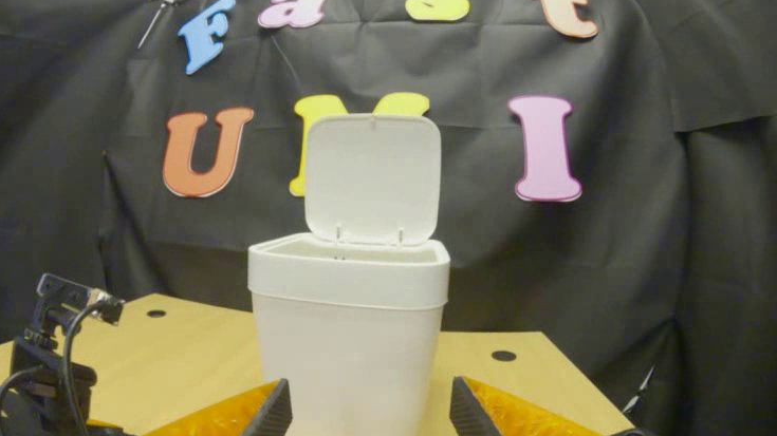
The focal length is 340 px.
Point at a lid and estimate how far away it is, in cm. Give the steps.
Pixel: (373, 153)
Edges: (305, 176), (438, 181)
Apparent size = sqrt((438 - 305)^2 + (181 - 176)^2) = 133 px
Real size: about 18.9 cm
Distance from the camera = focal length * real size / apparent size = 340 * 18.9 / 133 = 48.3 cm
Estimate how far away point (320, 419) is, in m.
0.325
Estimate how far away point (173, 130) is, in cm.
89.3
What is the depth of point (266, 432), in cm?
10.3
